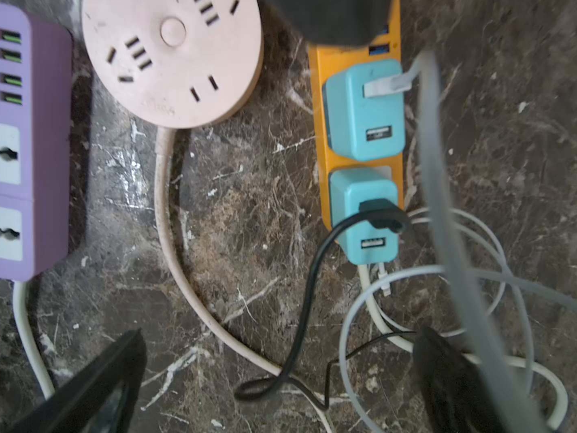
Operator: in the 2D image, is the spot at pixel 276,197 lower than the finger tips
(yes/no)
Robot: No.
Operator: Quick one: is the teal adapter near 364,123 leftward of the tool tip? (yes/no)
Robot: No.
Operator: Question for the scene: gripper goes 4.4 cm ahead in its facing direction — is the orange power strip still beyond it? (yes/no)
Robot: Yes.
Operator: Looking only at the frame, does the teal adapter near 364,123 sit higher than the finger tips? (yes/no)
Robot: Yes.
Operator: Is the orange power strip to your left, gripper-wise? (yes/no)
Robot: No.
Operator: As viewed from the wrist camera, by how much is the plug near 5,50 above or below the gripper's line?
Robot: Should be 8.3 cm up.
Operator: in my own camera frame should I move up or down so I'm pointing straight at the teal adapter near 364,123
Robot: Nudge it up.
